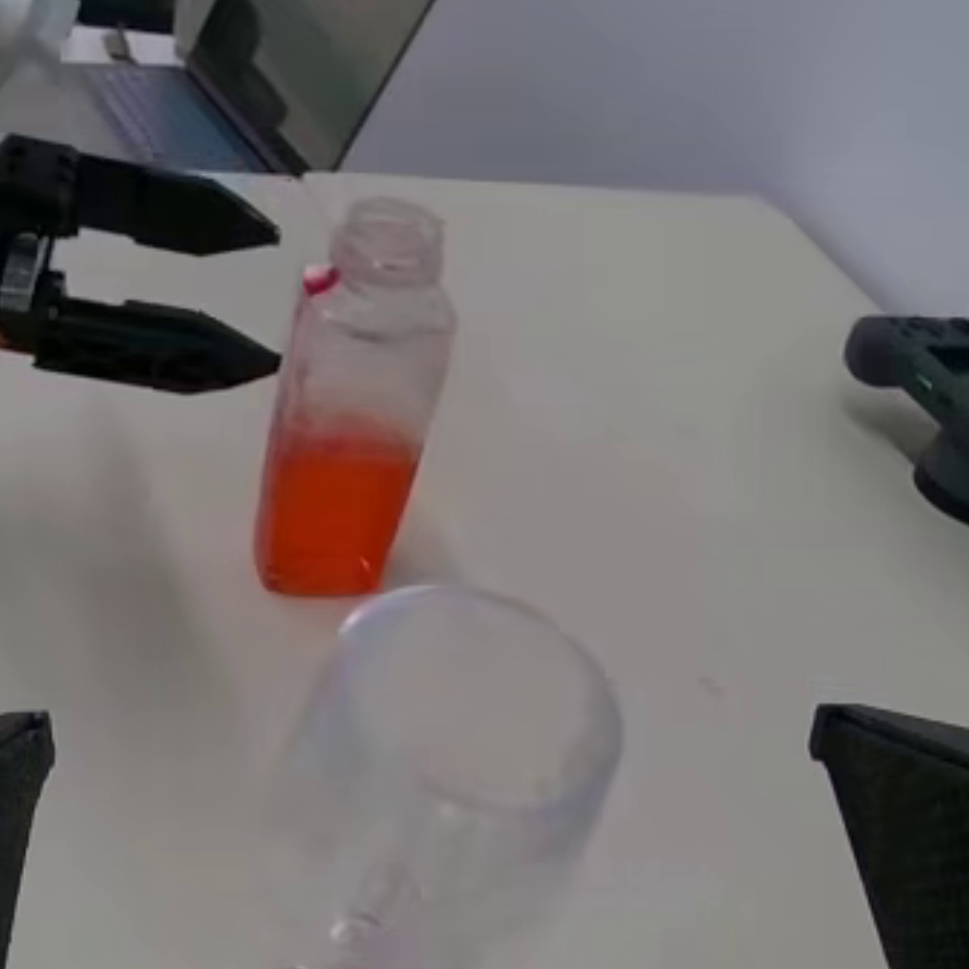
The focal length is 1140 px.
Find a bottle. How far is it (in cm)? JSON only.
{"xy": [373, 324], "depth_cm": 37.8}
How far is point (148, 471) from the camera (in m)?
0.516
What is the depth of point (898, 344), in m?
0.642
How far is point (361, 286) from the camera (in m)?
0.372
